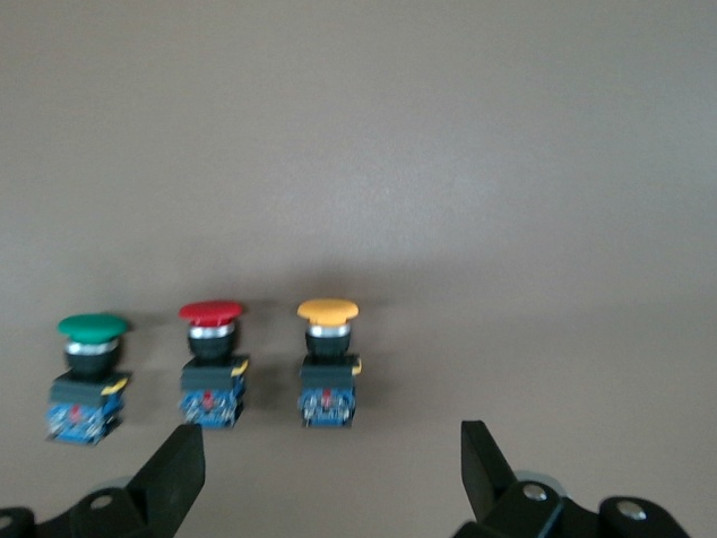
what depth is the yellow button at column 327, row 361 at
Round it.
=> Approx. 0.29 meters
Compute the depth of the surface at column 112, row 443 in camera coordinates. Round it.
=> Approx. 0.31 meters
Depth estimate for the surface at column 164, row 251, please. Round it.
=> Approx. 0.30 meters
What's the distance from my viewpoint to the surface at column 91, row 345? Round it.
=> Approx. 0.28 meters
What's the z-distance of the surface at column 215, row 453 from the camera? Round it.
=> Approx. 0.31 meters
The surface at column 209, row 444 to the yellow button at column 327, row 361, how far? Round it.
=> Approx. 0.11 meters
